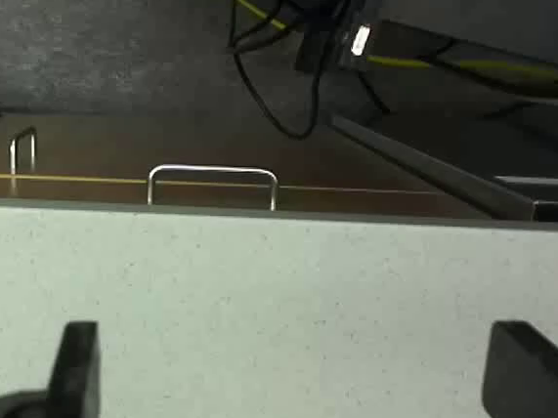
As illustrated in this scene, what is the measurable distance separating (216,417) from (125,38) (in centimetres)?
95.8

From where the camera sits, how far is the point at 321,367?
522 millimetres

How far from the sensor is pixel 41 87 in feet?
4.337

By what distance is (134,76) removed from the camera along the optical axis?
1.339 m

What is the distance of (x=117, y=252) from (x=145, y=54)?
915 mm

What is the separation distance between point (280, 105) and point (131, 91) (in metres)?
0.285

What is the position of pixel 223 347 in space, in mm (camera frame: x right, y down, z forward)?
(-40, 99, 511)

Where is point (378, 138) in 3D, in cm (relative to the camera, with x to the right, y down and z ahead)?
(12.4, -9.0, 96.9)

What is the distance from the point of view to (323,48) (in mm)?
496

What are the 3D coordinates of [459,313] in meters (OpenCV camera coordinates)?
(0.122, 0.073, 0.522)

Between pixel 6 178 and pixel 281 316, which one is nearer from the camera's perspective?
pixel 281 316

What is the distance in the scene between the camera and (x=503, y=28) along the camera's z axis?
0.507 meters

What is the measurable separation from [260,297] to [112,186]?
0.213m

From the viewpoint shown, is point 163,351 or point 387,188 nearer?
point 163,351

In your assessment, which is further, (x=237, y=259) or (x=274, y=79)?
(x=274, y=79)

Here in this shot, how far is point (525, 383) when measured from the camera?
0.491 ft

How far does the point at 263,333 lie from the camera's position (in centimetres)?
51.1

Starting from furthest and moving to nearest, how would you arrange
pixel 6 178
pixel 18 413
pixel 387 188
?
1. pixel 387 188
2. pixel 6 178
3. pixel 18 413

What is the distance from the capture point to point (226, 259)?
0.496 meters

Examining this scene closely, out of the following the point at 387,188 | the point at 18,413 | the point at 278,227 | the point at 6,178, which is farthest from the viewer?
the point at 387,188

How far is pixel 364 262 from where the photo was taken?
506 millimetres

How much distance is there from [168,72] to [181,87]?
0.036m

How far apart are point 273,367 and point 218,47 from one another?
0.933 m
